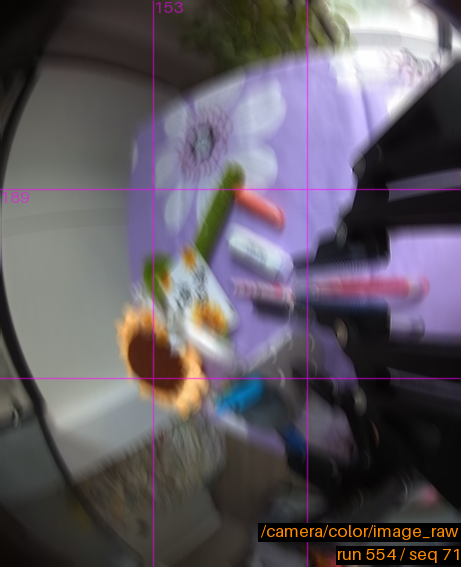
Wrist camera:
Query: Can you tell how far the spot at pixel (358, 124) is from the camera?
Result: Around 15.1 centimetres.
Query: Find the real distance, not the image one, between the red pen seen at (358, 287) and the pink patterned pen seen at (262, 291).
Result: It comes to 13.9 centimetres.
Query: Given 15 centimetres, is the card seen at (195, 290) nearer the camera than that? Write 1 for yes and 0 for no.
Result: 0
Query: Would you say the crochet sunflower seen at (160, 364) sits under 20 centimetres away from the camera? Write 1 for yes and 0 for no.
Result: 0
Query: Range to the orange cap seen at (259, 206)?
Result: Roughly 22.4 centimetres.
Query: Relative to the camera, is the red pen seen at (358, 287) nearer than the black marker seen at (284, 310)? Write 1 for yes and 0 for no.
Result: 1
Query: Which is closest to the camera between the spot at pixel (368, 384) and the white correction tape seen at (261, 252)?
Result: The spot at pixel (368, 384) is closer.
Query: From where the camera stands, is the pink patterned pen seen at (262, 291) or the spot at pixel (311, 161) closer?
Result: Going with the spot at pixel (311, 161).
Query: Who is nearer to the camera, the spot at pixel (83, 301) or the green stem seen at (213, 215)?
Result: The green stem seen at (213, 215) is nearer.
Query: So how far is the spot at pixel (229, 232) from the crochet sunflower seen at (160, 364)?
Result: 22.3 centimetres
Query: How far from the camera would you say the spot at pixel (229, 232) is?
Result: 26.4 centimetres, roughly.
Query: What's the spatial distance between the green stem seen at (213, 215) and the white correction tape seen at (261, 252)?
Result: 7.5 centimetres or so.
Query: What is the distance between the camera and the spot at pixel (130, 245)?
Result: 40.3 centimetres or so.
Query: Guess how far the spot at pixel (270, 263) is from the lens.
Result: 22.6 centimetres, roughly.
